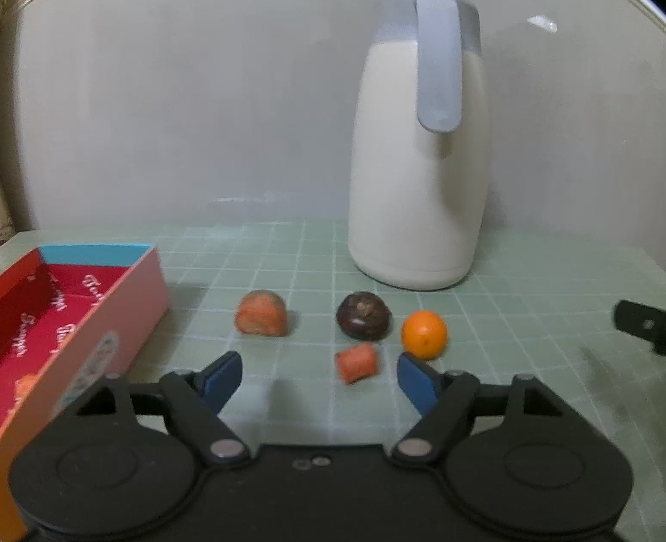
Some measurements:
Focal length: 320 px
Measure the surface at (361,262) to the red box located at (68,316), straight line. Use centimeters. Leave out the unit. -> 28.3
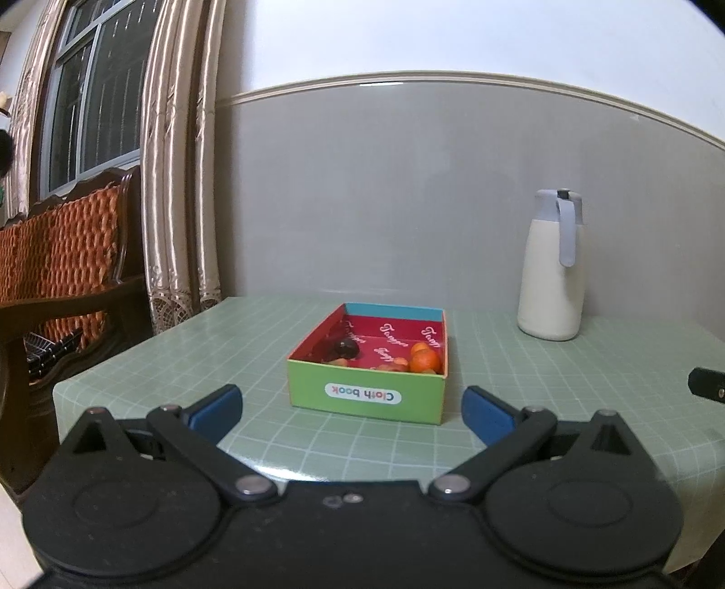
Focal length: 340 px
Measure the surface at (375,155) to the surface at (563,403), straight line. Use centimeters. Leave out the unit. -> 62.4
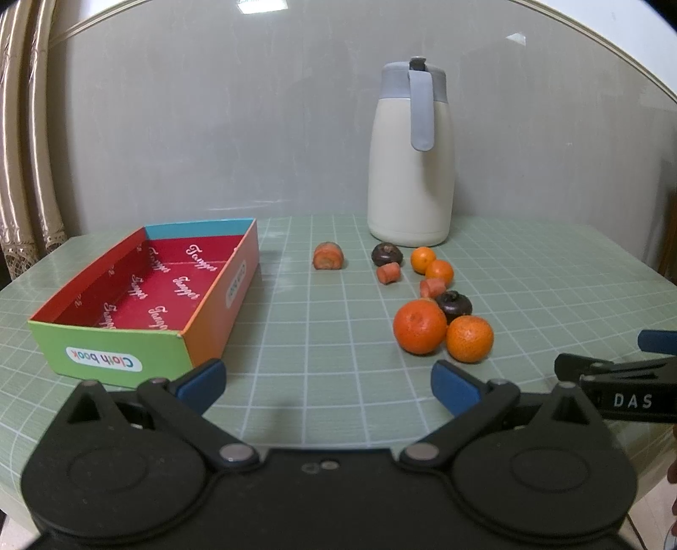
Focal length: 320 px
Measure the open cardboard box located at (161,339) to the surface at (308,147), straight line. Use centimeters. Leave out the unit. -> 48.4
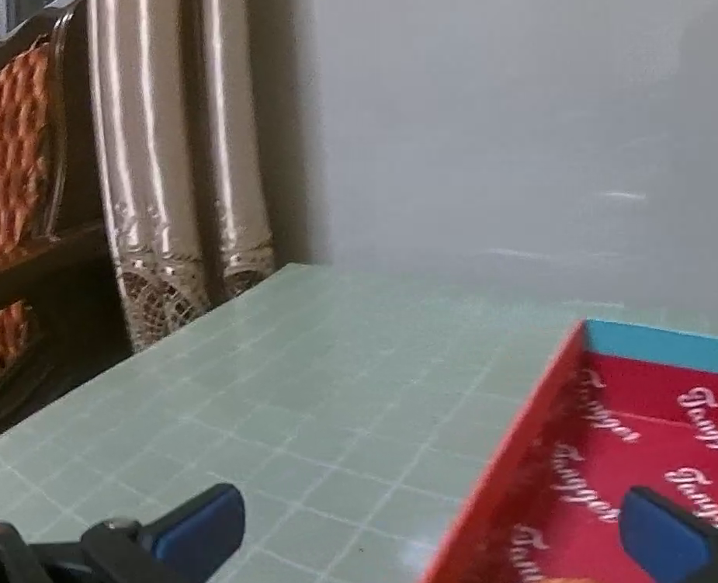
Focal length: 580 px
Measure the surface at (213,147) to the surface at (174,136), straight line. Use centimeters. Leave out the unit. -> 4.6
